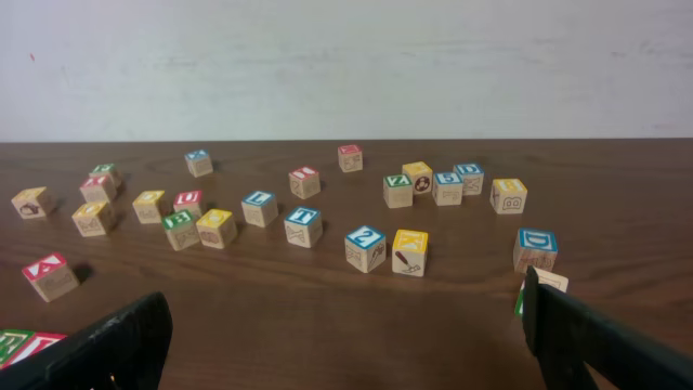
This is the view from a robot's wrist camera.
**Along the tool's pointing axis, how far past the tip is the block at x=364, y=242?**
213 mm

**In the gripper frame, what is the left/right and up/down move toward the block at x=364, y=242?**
right 19 mm and down 109 mm

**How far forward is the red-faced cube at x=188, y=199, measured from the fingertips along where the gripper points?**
310 mm

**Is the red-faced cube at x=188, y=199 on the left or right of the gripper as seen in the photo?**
left

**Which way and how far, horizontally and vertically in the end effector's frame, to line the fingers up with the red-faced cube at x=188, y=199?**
left 189 mm and down 112 mm

